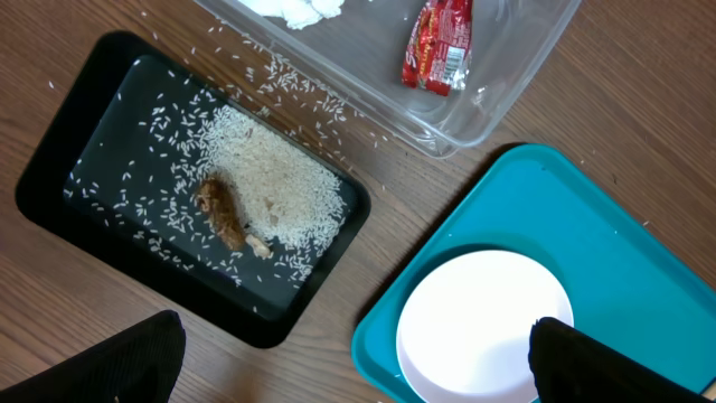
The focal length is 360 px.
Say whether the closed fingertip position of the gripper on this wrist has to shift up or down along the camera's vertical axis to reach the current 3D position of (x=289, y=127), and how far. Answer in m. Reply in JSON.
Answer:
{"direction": "up", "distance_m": 0.107}

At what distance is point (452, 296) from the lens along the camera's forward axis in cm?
38.3

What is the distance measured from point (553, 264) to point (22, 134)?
0.540 m

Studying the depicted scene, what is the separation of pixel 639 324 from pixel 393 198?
1.042ft

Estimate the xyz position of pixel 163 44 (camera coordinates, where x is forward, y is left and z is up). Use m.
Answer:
(0.331, 0.181, 0.146)

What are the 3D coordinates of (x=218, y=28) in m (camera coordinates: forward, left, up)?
(0.333, 0.131, 0.161)

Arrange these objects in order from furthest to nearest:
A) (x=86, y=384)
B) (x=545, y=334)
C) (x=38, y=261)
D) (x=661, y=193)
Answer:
(x=661, y=193) → (x=38, y=261) → (x=545, y=334) → (x=86, y=384)

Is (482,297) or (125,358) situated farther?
(482,297)

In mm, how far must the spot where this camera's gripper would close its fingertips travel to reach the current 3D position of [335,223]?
272

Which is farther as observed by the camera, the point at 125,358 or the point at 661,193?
the point at 661,193

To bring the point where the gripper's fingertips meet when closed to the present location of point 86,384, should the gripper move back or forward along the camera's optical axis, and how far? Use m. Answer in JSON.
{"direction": "back", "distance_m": 0.033}

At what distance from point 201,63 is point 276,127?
89 millimetres

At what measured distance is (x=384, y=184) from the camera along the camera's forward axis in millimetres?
366

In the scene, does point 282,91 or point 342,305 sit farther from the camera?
point 342,305

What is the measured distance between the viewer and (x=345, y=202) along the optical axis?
36.3 cm

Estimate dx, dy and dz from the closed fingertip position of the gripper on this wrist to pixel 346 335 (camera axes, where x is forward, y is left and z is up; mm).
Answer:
(292, 14, -107)

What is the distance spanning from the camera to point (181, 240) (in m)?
0.359

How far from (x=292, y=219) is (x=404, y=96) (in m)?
0.163

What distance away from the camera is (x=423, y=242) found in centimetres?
37.8

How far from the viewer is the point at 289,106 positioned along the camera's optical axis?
0.348m

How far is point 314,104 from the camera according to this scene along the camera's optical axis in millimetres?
350

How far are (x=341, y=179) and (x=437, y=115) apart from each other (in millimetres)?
113

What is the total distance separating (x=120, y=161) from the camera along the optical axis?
1.127 feet

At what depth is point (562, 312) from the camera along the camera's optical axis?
391mm

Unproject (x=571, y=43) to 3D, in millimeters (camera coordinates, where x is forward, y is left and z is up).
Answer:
(356, -209, 158)

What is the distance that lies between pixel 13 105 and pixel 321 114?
0.282 m

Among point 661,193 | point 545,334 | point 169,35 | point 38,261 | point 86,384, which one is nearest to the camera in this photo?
point 86,384
